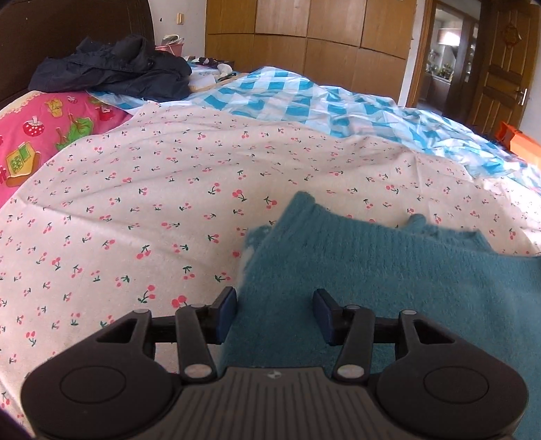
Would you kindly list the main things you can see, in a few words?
Bed, printed sheet, garment, pillow, dark cloth, checked cloth, wooden door, black gripper
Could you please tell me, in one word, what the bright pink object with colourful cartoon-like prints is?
Pillow
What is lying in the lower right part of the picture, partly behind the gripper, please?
A blue-grey garment
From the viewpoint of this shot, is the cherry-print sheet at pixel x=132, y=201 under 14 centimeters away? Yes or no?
no
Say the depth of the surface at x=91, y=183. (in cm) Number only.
29
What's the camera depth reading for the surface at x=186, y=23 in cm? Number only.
143
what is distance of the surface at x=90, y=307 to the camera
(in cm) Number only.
16
